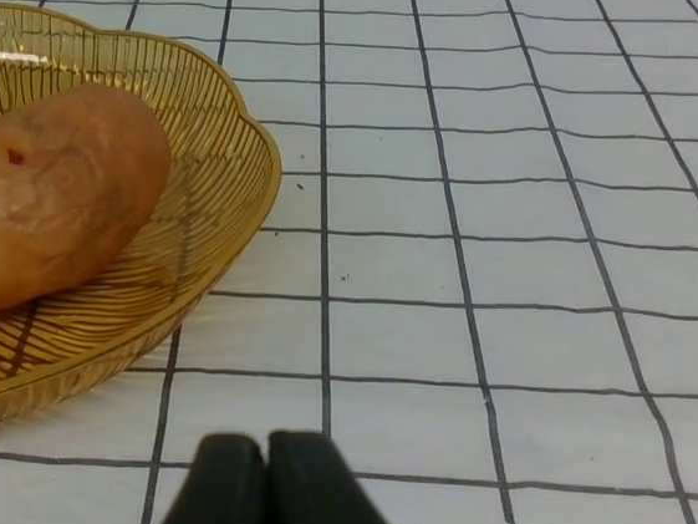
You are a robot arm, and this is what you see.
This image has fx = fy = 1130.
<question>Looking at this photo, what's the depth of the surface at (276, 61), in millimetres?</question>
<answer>525</answer>
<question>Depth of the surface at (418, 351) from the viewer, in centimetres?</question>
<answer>36.5</answer>
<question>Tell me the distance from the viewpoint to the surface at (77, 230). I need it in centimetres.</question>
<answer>33.5</answer>
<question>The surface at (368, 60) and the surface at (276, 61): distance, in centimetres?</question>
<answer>4.4</answer>
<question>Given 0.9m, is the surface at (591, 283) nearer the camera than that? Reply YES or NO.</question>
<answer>YES</answer>
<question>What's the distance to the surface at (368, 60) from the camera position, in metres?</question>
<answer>0.533</answer>
